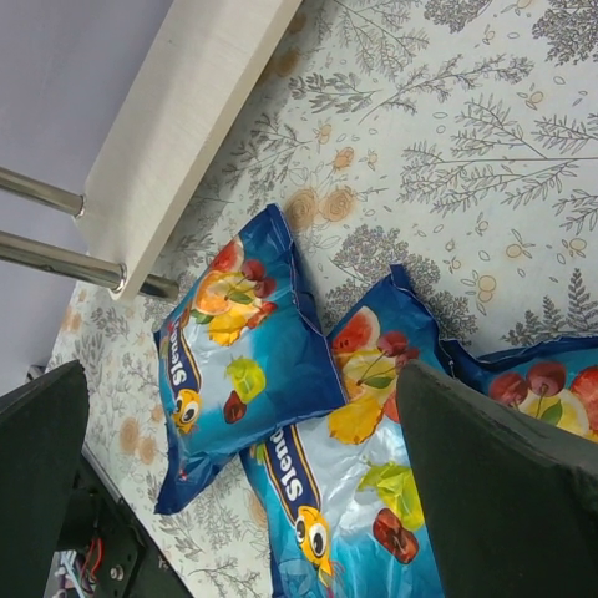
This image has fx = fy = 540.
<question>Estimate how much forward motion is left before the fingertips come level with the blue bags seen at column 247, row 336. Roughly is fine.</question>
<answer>16 centimetres.</answer>
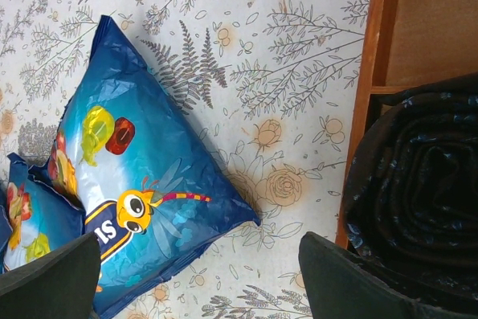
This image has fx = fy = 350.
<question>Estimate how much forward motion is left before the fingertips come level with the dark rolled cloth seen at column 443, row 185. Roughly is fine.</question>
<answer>3 centimetres.</answer>
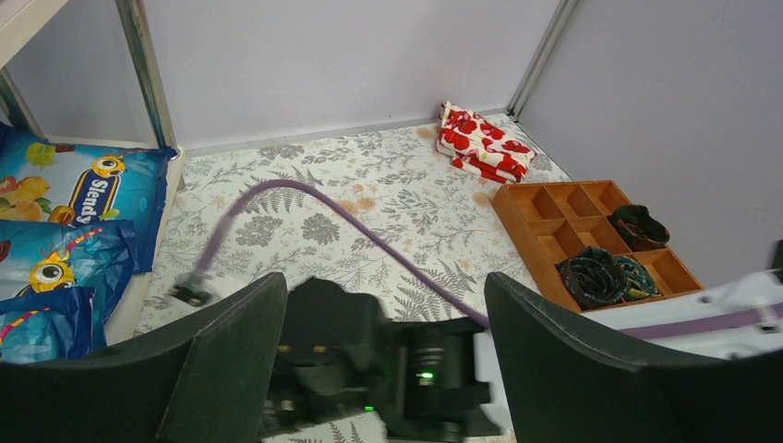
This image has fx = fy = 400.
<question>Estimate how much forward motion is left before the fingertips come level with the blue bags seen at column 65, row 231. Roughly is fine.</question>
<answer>16 centimetres.</answer>
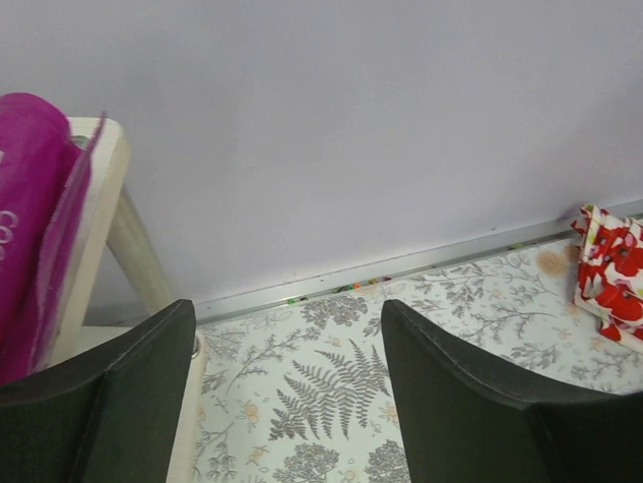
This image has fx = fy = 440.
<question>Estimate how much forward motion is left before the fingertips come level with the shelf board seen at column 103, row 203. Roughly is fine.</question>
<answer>5 centimetres.</answer>
